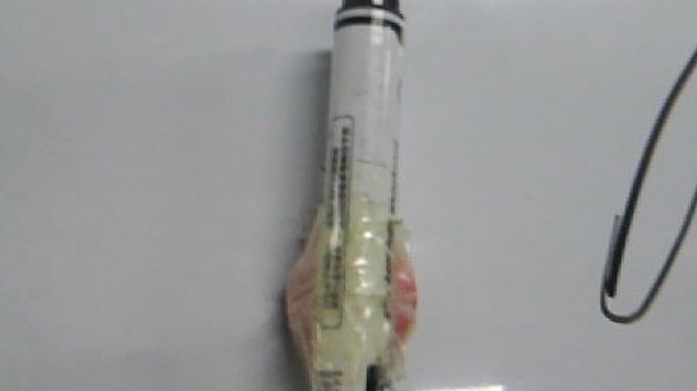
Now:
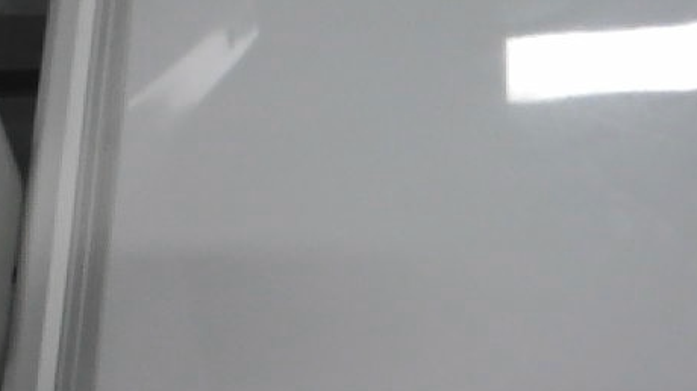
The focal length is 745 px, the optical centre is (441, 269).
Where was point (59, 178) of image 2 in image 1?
out of view
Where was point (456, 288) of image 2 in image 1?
out of view
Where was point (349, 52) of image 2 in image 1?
out of view
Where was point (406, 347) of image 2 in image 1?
out of view
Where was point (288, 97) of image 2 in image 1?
out of view
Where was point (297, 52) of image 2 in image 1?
out of view
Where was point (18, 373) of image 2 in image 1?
out of view
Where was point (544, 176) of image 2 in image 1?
out of view
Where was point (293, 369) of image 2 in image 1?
out of view
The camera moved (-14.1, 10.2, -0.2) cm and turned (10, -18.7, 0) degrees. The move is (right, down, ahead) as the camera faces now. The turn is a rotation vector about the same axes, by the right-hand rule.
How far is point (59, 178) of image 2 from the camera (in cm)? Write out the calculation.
Same point in image 1: out of view, so can't triangulate
Depth ≈ 18.5 cm
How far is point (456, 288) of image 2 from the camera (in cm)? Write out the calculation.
Same point in image 1: out of view, so can't triangulate
Depth ≈ 18.3 cm
